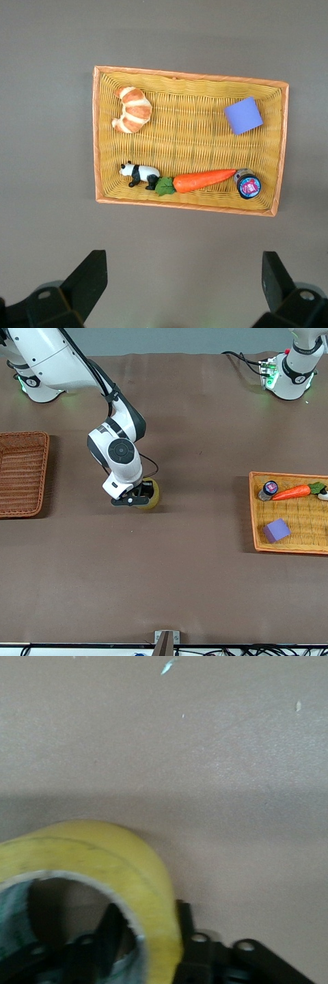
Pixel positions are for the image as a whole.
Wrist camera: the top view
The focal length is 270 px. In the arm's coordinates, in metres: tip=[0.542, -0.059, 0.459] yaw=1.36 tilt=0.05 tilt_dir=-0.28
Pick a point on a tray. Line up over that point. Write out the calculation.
Tray: at (184, 76)
Going straight down, the gripper lands at: (197, 167)
Offset right in the image ≈ -0.021 m
Offset up in the image ≈ 0.195 m
Image right, in the arm's axes = (cos(yaw), sin(yaw)) = (cos(1.36), sin(1.36)) = (0.209, 0.978)
Image up, in the arm's axes = (-sin(yaw), cos(yaw)) = (-0.978, 0.209)
Move = offset right × image right + offset up × image up = -0.021 × (0.209, 0.978) + 0.195 × (-0.978, 0.209) = (-0.195, 0.020) m
Target = tip + move = (0.542, -0.059) + (-0.195, 0.020) = (0.347, -0.039) m
Distance to move = √((-0.195)² + 0.020²) = 0.196 m
Lined up to begin with (within 0.02 m)? 0.196 ≥ 0.02, so no
